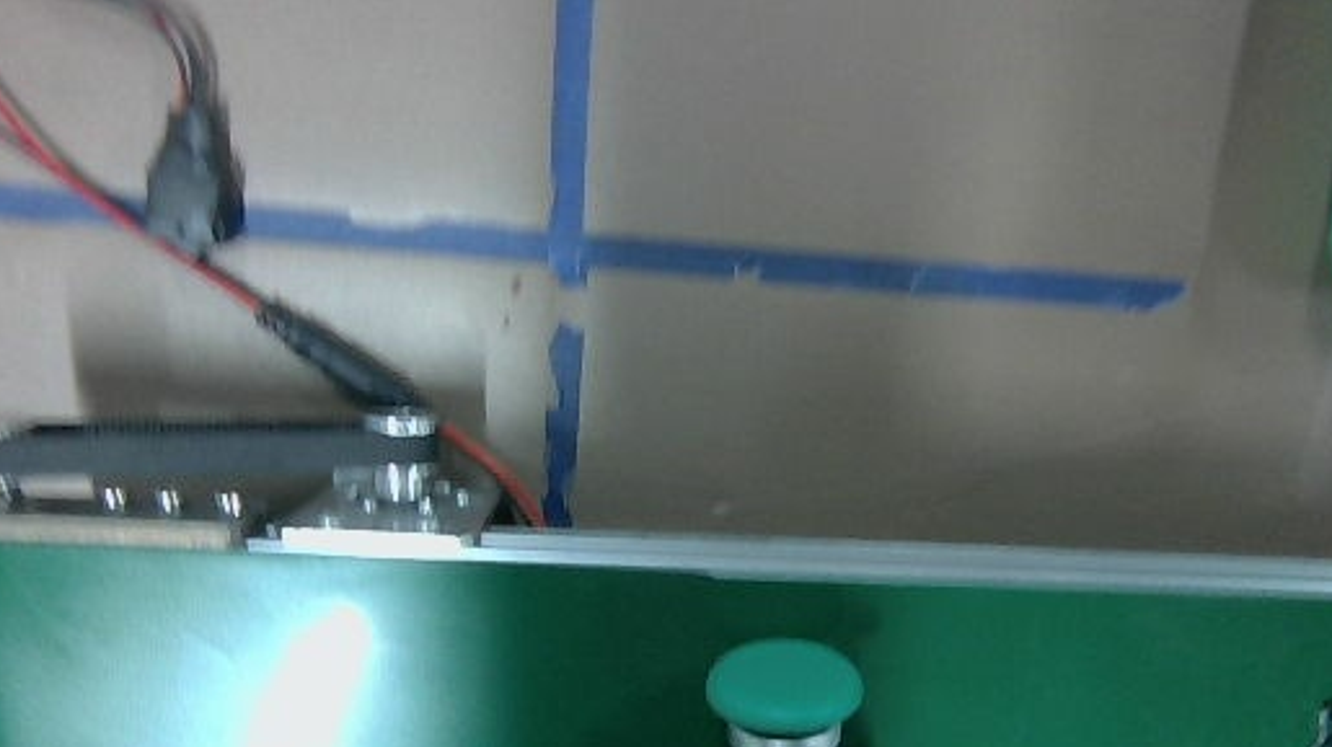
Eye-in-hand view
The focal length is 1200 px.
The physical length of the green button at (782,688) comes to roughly 4 cm.
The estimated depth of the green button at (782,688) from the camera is 30 cm.
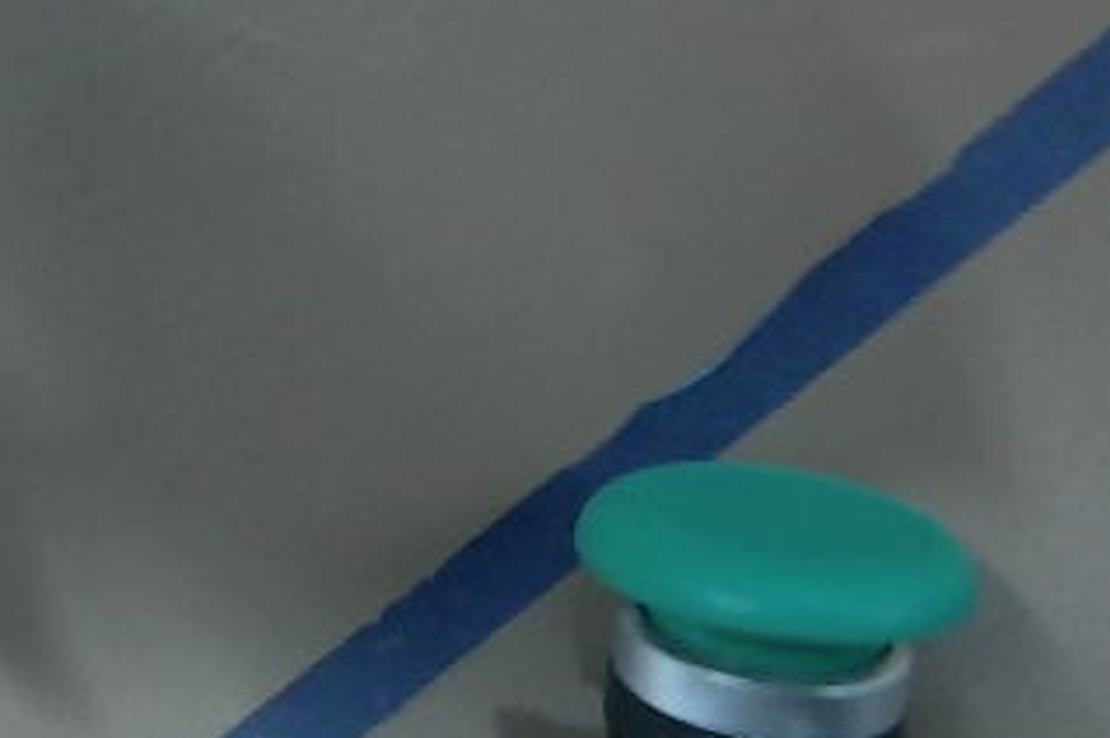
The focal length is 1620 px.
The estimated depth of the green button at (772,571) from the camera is 15 cm.
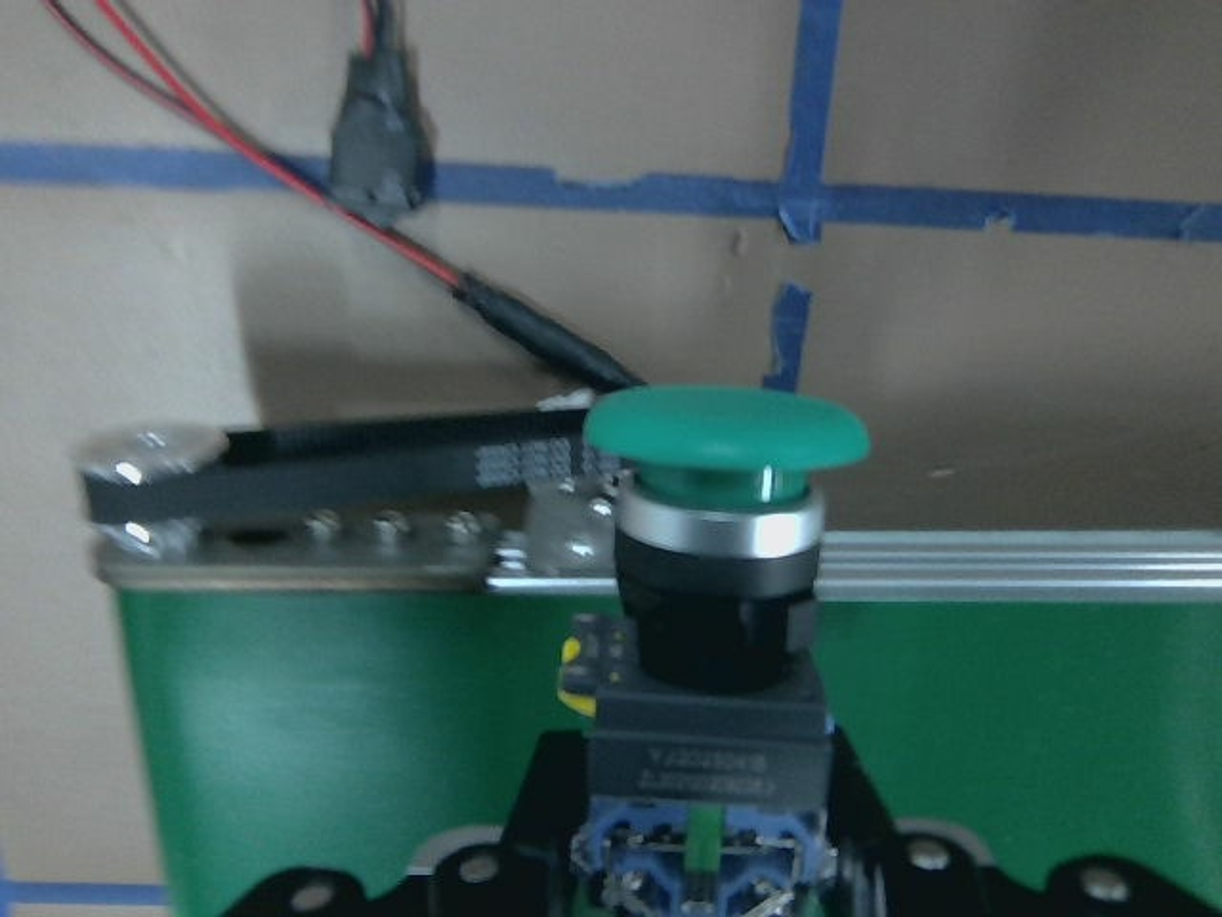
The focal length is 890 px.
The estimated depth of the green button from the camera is 12 cm.
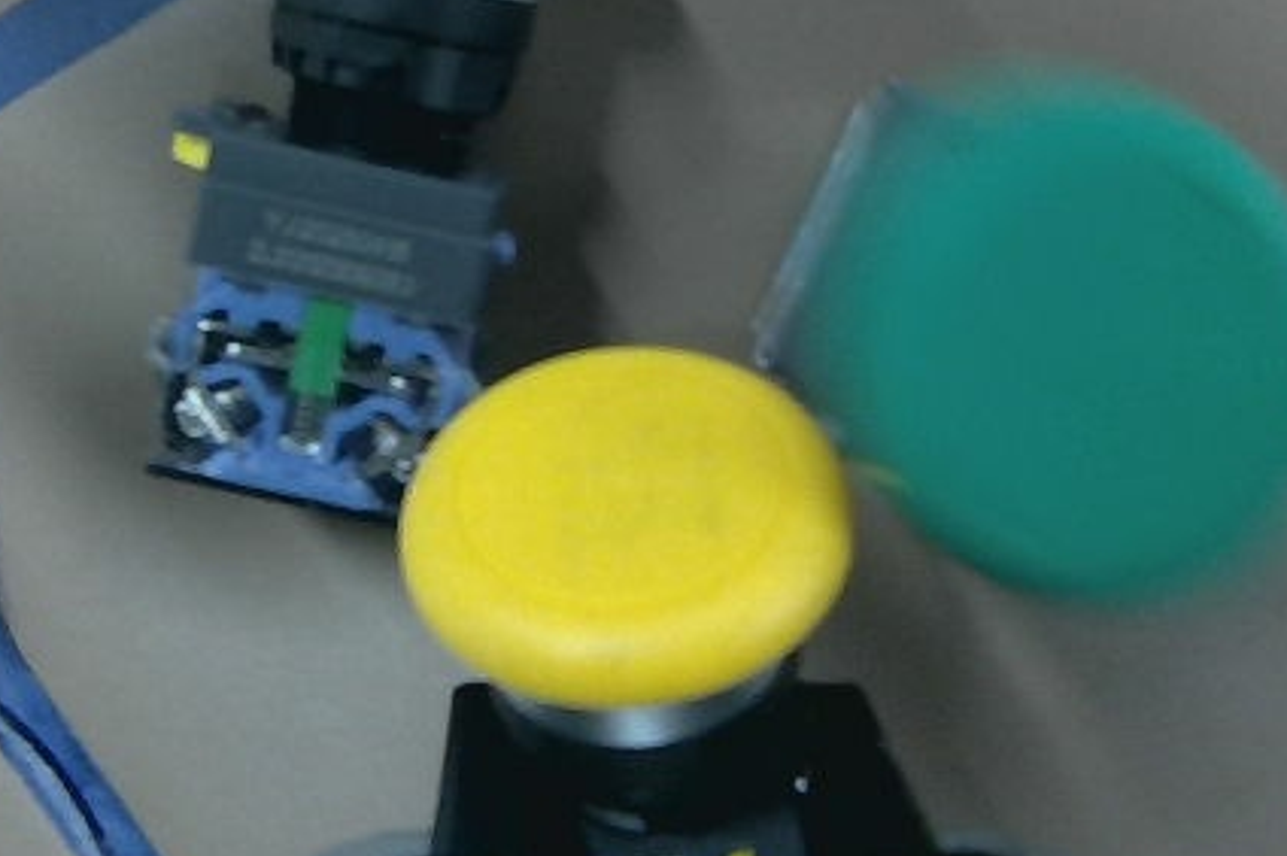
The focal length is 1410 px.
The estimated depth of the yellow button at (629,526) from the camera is 13 cm.
